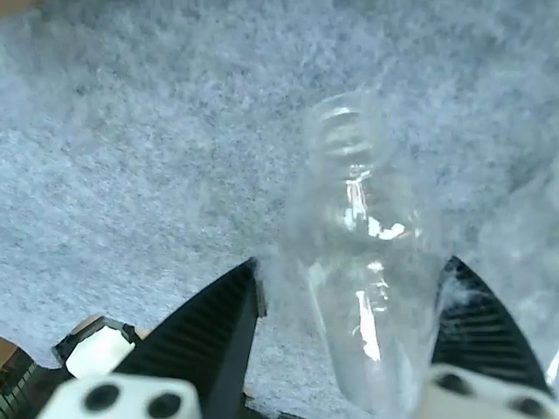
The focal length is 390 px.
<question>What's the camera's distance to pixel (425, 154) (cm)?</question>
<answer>Roughly 11.6 cm from the viewpoint.</answer>
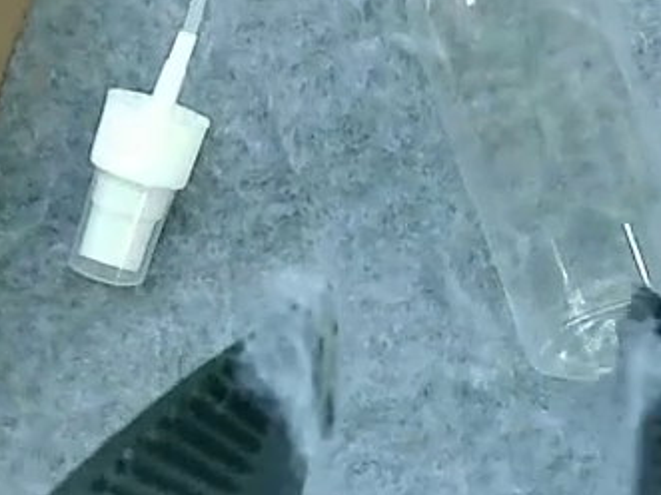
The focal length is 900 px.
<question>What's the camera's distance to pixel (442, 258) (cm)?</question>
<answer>Roughly 21.2 cm from the viewpoint.</answer>
